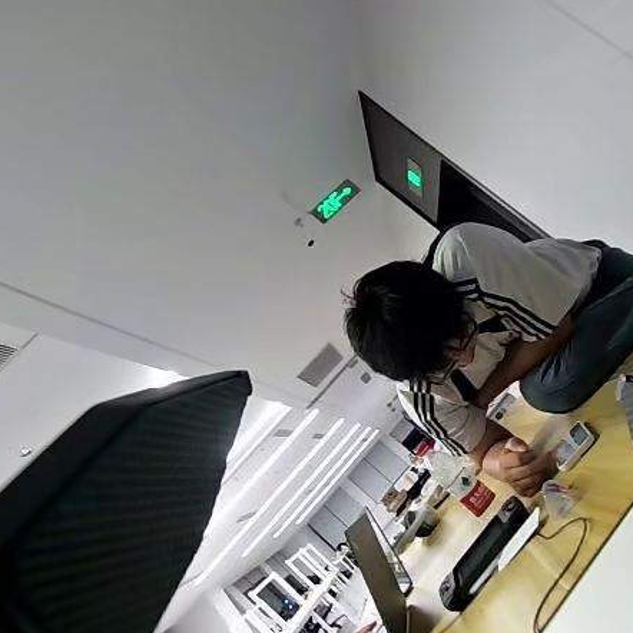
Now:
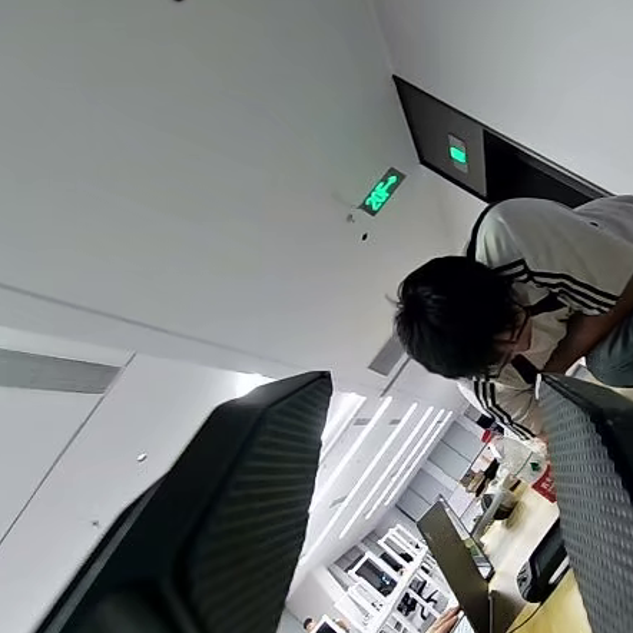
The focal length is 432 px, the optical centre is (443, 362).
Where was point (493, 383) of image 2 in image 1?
[433, 395]
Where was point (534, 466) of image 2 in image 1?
[465, 480]
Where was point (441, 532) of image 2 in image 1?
[367, 543]
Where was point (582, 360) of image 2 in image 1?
[516, 383]
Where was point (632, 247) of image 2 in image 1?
[571, 283]
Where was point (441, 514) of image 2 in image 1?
[367, 527]
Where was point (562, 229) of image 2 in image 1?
[512, 257]
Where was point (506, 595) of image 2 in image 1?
[422, 608]
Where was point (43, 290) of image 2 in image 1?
out of view
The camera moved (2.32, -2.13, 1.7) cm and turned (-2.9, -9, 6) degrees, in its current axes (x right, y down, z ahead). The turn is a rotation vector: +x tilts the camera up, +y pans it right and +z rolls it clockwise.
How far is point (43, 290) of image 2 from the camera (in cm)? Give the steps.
Match in image 1: out of view, so can't triangulate
Depth: about 176.6 cm
